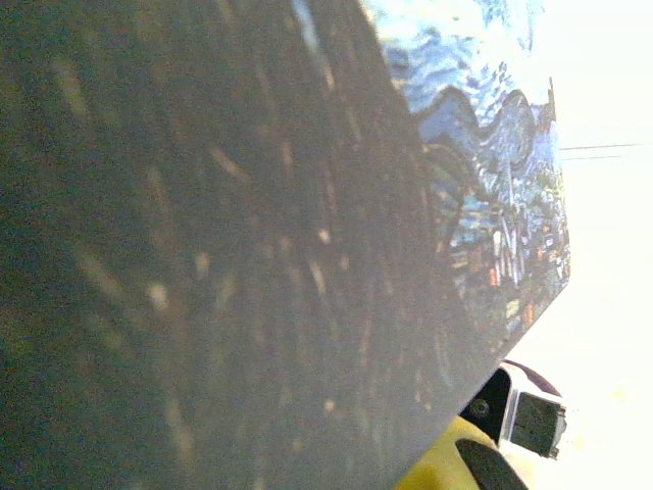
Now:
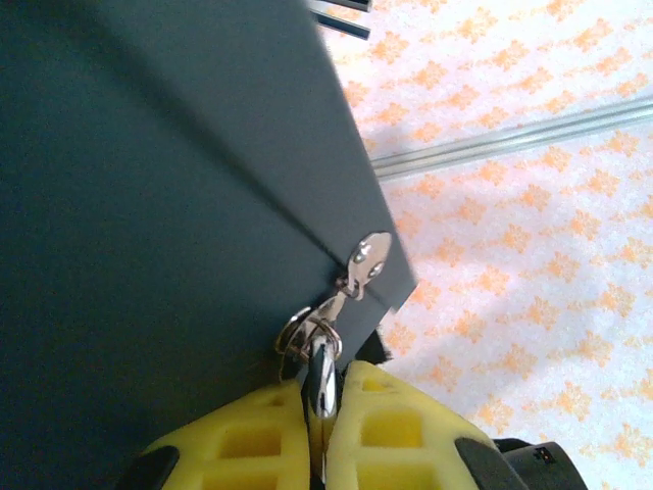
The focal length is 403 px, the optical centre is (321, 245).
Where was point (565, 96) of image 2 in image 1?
out of view
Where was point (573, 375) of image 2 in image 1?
out of view
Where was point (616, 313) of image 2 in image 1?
out of view
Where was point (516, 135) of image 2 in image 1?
out of view
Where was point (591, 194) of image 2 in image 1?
out of view
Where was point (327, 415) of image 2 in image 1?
moved
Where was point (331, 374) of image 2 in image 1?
moved
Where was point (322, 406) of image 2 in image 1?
moved
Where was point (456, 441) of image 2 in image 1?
on the gripper
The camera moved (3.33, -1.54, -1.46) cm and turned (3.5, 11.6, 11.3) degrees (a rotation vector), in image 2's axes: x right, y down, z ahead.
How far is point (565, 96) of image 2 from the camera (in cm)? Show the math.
Match in image 1: out of view, so can't triangulate
Estimated depth ~ 72.2 cm
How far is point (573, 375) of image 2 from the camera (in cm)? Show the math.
Match in image 1: out of view, so can't triangulate
Estimated depth ~ 64.5 cm
